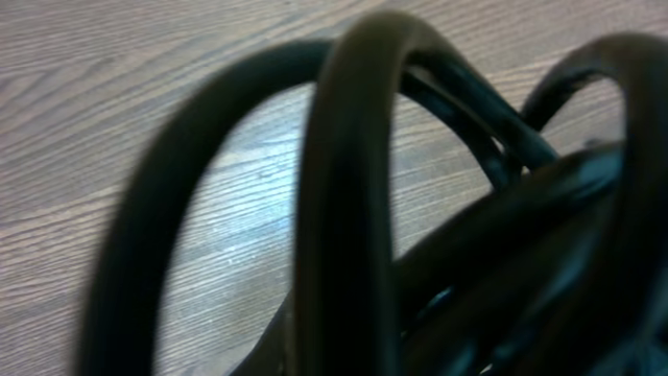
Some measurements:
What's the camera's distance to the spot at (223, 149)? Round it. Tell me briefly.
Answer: About 31cm.
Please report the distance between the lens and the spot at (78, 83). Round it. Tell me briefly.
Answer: 30cm.
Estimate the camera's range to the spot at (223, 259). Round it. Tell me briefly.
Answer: Approximately 29cm.
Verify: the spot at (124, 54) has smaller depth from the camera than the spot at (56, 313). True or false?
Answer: False.
